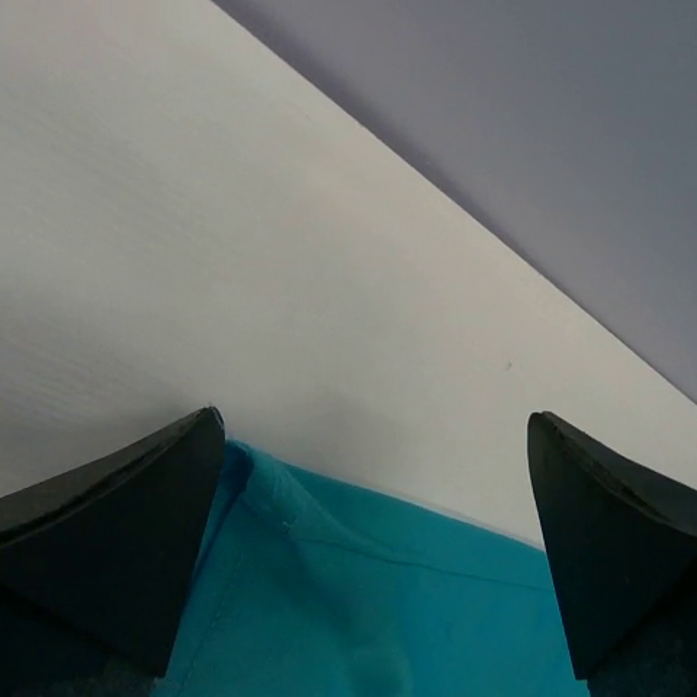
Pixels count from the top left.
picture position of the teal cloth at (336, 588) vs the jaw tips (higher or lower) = lower
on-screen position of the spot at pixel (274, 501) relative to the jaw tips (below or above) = below
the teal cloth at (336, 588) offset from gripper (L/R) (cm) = left 1.6
